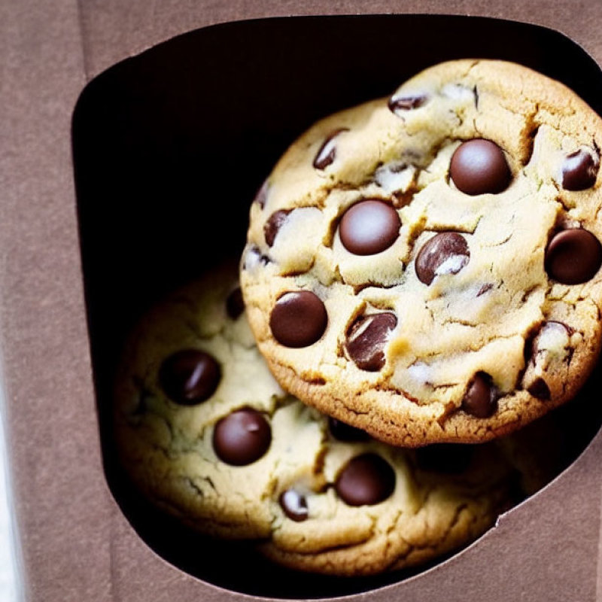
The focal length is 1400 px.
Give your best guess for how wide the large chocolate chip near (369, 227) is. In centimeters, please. Probably around 1.3 cm.
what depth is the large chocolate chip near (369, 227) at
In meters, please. 0.282 m.
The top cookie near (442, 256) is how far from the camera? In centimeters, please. 27.7 cm from the camera.
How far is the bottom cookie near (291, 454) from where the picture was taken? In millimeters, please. Somewhere near 301 mm.
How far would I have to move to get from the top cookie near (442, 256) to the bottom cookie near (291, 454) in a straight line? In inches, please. Roughly 2.3 in in a straight line.
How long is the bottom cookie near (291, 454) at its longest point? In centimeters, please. It's 8.5 cm long.
